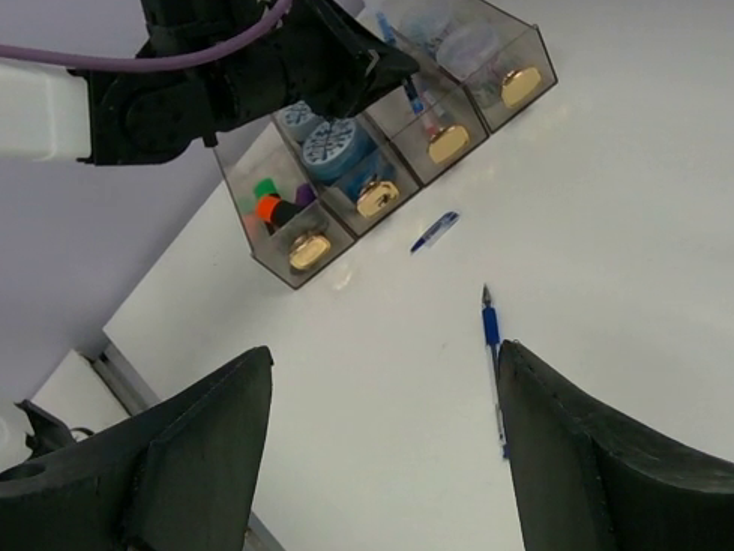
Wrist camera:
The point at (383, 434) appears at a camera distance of 17.2 inches.
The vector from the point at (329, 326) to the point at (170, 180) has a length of 13.3 inches.
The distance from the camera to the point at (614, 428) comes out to 3.5 inches.
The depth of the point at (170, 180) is 29.2 inches.
